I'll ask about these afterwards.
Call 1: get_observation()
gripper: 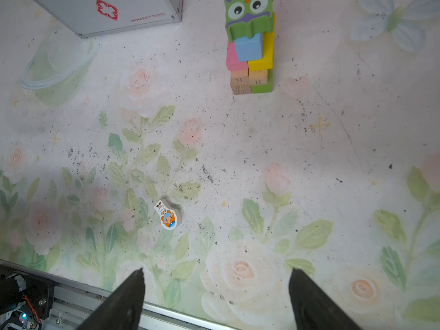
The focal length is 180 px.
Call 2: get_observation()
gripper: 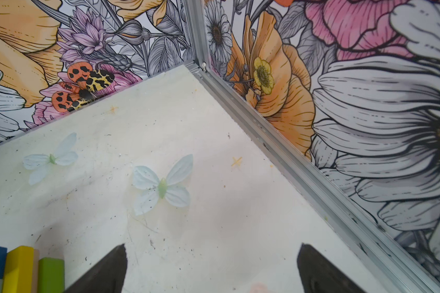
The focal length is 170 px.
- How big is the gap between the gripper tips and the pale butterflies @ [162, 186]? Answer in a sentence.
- The pale butterflies @ [162, 186] are located 0.199 meters from the end effector's fingertips.
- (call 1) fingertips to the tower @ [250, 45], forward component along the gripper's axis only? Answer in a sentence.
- Measured along the approach axis, the fingertips are short of the tower @ [250, 45] by 0.186 meters.
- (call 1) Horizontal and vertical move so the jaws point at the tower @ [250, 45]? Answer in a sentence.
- The horizontal and vertical correction to target the tower @ [250, 45] is 0.040 meters right and 0.115 meters up.
